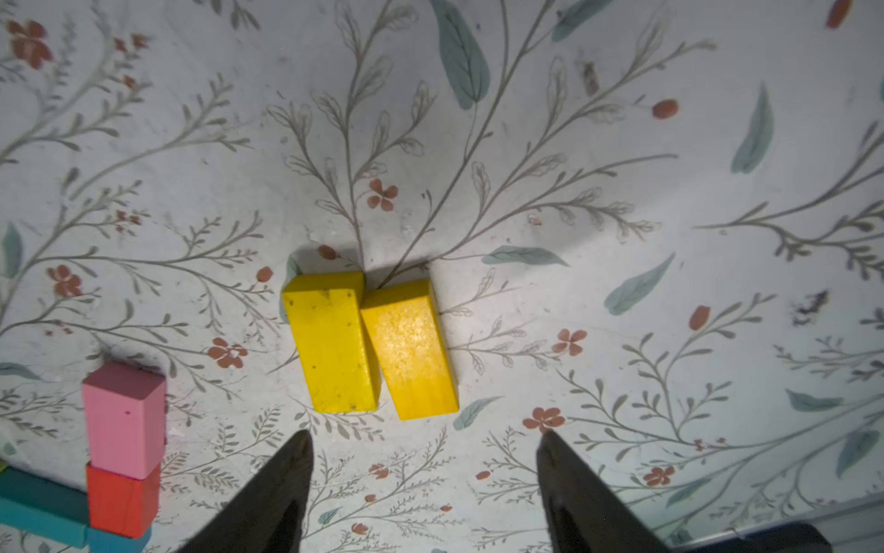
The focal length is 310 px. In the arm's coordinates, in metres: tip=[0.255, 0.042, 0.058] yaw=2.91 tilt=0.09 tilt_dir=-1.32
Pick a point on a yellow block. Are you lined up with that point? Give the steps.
Yellow block: pixel (400, 314)
Where the gripper would land: (434, 359)
Gap right in the image ~ -0.013 m
Gap up in the image ~ 0.022 m
Image right, in the arm's axes = (cos(yaw), sin(yaw)) = (cos(2.91), sin(2.91)) = (-0.973, 0.230)
Image up, in the arm's axes = (-sin(yaw), cos(yaw)) = (-0.230, -0.973)
Move = gap right * image right + gap up * image up = -0.013 * (-0.973, 0.230) + 0.022 * (-0.230, -0.973) = (0.008, -0.024) m
New position = tip + move = (0.255, 0.042) + (0.008, -0.024) = (0.263, 0.018) m
Distance to move = sqrt(0.008**2 + (-0.024)**2) = 0.025 m
Lined up (within 0.02 m)? 0.025 >= 0.02, so no
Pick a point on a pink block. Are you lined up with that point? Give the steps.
Pink block: pixel (124, 394)
Where the gripper would land: (434, 359)
Gap right in the image ~ -0.147 m
Gap up in the image ~ -0.024 m
Image right, in the arm's axes = (cos(yaw), sin(yaw)) = (cos(2.91), sin(2.91)) = (-0.973, 0.230)
Image up, in the arm's axes = (-sin(yaw), cos(yaw)) = (-0.230, -0.973)
Move = gap right * image right + gap up * image up = -0.147 * (-0.973, 0.230) + (-0.024) * (-0.230, -0.973) = (0.149, -0.010) m
New position = tip + move = (0.255, 0.042) + (0.149, -0.010) = (0.404, 0.032) m
Distance to move = sqrt(0.149**2 + (-0.010)**2) = 0.149 m
Lined up (within 0.02 m)? 0.149 >= 0.02, so no
